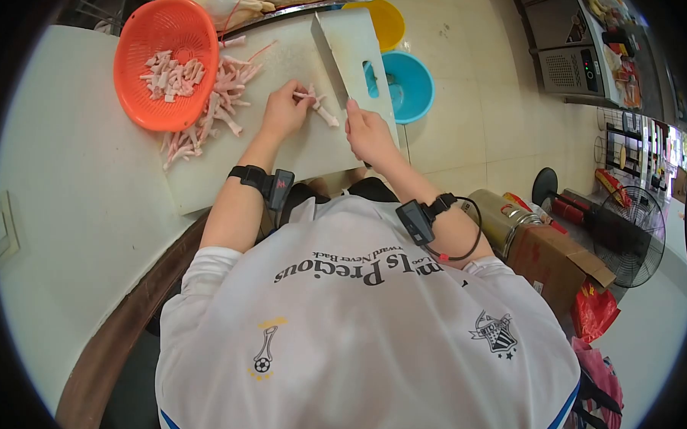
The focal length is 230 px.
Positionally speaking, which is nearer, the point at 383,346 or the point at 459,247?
the point at 383,346

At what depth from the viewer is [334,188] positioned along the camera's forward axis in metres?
1.30

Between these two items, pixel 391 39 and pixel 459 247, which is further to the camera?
pixel 391 39

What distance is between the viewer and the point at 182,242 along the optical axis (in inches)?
19.94

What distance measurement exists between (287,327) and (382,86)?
19.96 inches

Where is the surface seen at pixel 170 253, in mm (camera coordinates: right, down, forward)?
(-423, 92, 449)

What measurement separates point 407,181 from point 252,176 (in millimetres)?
247

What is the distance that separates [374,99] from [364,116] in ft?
0.51

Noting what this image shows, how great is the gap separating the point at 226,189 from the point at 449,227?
357mm

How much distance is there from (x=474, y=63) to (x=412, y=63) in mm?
722

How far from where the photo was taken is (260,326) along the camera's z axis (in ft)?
0.61

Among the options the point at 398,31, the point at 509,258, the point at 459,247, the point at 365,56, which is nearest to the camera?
the point at 459,247

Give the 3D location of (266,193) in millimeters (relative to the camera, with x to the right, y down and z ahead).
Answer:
(-127, -35, 373)

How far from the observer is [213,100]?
1.327 feet

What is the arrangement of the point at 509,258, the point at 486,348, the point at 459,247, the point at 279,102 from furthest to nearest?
the point at 509,258, the point at 279,102, the point at 459,247, the point at 486,348

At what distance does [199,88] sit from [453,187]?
158.1 cm

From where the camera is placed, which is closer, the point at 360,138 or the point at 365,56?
the point at 360,138

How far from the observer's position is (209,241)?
0.31 m

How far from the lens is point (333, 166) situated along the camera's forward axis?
51.0 cm

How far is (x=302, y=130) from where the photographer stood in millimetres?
486

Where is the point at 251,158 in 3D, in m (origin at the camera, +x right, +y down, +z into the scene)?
(-0.152, -0.093, 0.359)

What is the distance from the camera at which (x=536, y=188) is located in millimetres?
1632

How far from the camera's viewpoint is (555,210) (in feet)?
5.13
